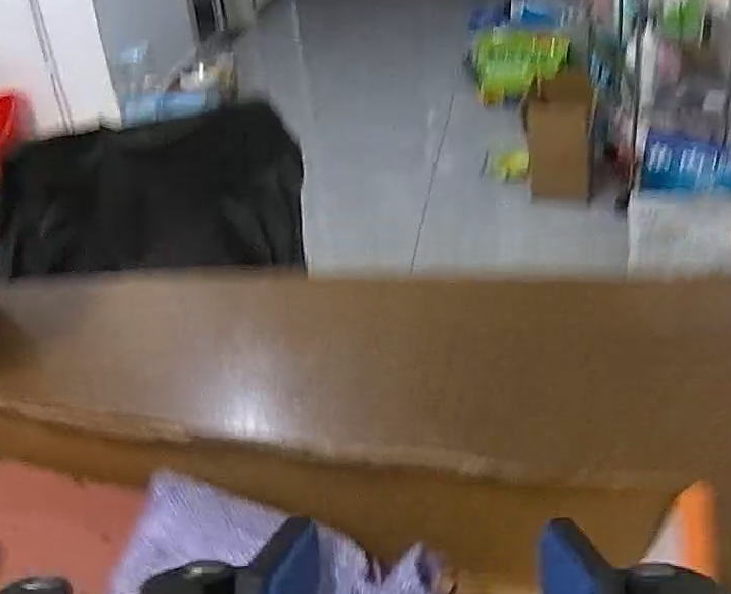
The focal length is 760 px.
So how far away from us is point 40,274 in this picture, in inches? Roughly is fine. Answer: Depth: 42 inches.
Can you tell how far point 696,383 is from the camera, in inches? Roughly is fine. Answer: 14 inches from the camera.
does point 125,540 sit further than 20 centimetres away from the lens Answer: Yes
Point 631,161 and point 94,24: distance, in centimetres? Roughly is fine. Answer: Estimated: 185 centimetres.
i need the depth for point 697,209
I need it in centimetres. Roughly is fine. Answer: Roughly 137 centimetres from the viewpoint.
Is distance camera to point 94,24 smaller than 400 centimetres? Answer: Yes
